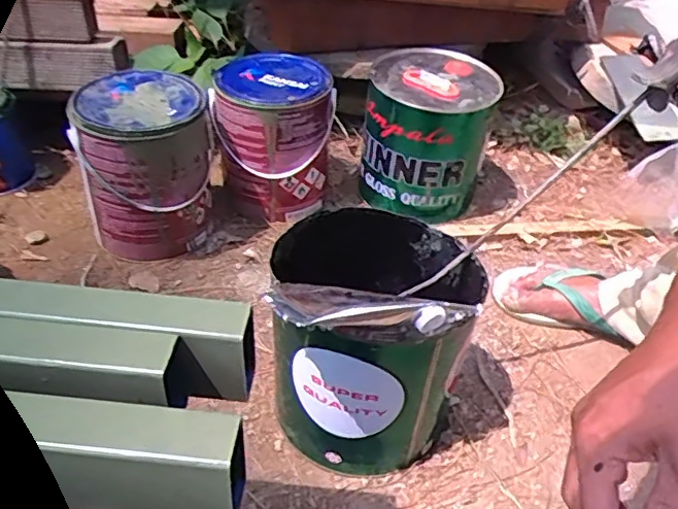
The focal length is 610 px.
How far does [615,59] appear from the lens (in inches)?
43.03

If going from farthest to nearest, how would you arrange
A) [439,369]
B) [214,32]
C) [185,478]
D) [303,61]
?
[214,32]
[303,61]
[439,369]
[185,478]

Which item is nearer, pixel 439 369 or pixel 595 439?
pixel 595 439

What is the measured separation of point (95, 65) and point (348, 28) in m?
0.391

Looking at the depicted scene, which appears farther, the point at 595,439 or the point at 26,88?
the point at 26,88

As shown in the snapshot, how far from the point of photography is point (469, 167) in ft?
2.978

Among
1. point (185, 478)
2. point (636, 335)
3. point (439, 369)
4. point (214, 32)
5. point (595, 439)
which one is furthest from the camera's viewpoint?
point (214, 32)

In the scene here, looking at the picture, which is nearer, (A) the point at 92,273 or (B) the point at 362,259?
(B) the point at 362,259

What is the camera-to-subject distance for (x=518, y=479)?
622 millimetres

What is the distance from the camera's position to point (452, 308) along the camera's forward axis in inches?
19.08

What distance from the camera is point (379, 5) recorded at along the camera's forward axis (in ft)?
3.139

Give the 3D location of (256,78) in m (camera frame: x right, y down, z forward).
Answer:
(-0.119, -0.252, 0.874)

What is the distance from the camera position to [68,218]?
0.898m

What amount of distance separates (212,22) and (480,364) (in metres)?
0.764

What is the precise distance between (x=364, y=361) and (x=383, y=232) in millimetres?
168

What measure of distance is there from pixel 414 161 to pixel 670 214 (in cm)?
43.6

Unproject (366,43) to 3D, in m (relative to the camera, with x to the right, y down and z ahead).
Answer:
(0.045, -0.350, 1.012)

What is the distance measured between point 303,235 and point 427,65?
1.379 ft

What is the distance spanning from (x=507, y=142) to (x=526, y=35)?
0.198m

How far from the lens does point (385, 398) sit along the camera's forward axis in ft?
1.744

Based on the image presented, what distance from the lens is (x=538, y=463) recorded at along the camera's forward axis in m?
0.637

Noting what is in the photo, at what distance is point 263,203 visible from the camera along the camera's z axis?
0.893 meters

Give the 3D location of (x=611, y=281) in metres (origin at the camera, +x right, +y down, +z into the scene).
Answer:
(0.340, 0.034, 0.759)
